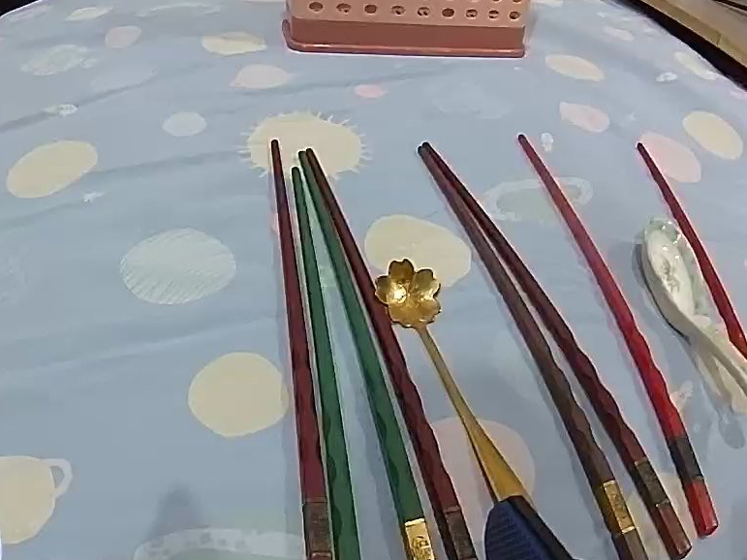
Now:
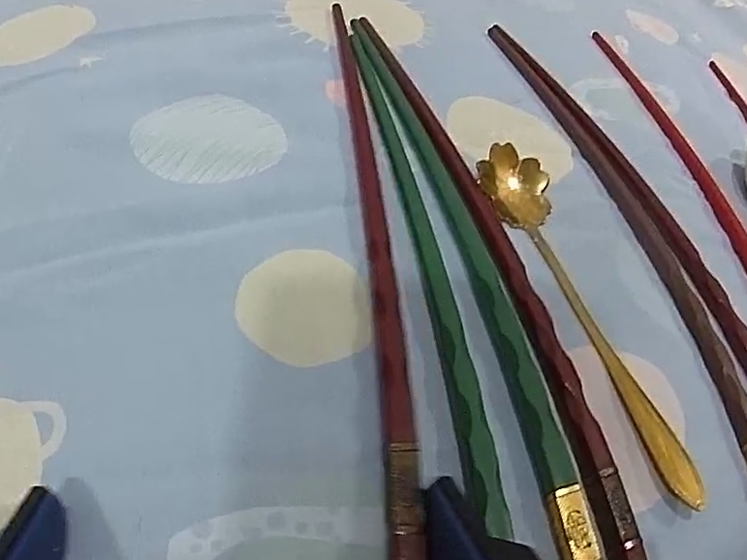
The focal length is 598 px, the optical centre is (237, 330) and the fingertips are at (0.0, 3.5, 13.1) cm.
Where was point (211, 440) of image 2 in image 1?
[168, 484]
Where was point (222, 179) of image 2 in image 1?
[185, 300]
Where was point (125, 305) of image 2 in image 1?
[114, 394]
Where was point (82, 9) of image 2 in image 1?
[87, 145]
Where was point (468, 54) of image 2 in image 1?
[396, 174]
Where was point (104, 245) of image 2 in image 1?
[100, 350]
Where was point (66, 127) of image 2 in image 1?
[74, 256]
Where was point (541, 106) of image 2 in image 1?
[452, 216]
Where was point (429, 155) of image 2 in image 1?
[343, 273]
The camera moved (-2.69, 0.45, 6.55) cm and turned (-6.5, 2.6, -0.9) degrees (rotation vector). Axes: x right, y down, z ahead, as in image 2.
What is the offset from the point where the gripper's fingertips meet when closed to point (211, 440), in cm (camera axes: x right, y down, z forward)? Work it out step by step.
In image 1: (168, 484)
Lens distortion: small
With the camera's turn undone = (168, 484) rotated by (6.5, -2.6, 0.9) degrees = (140, 413)
Shift in x = 140 - 211 = -71 px
Pixels from centre = 140 - 237 = -97 px
Depth = (focal length × move right - pixels from centre × move ahead) / shift = (598 × (-2.69) - (-97) × 6.55) / (-71) = (-1608.62 - (-635.35)) / (-71) = -973.27 / (-71) = 13.7 cm
Right of the camera = (x - centre x) × depth / focal length = (211 - 237) × 13.7 / 598 = -0.6 cm
Down from the camera = (y - centre y) × depth / focal length = (440 - 330) × 13.7 / 598 = 2.5 cm
From the fingertips = (right, down, depth) - fingertips = (-0.6, 2.5, 13.7) - (0.0, 3.5, 13.1) = (-0.6, -1.0, 0.6) cm
Between the fingers? maybe
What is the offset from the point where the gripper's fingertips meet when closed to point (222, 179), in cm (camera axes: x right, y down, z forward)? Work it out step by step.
In image 1: (185, 300)
Lens distortion: small
With the camera's turn undone = (185, 300) rotated by (6.5, -2.6, 0.9) degrees = (158, 230)
Shift in x = 158 - 222 = -64 px
Pixels from centre = 158 - 237 = -79 px
Depth = (focal length × move right - pixels from centre × move ahead) / shift = (598 × (-2.69) - (-79) × 6.55) / (-64) = (-1608.62 - (-517.45)) / (-64) = -1091.17 / (-64) = 17.0 cm
Right of the camera = (x - centre x) × depth / focal length = (222 - 237) × 17.0 / 598 = -0.4 cm
Down from the camera = (y - centre y) × depth / focal length = (179 - 330) × 17.0 / 598 = -4.3 cm
From the fingertips = (right, down, depth) - fingertips = (-0.4, -4.3, 17.0) - (0.0, 3.5, 13.1) = (-0.4, -7.8, 3.9) cm
Between the fingers? no
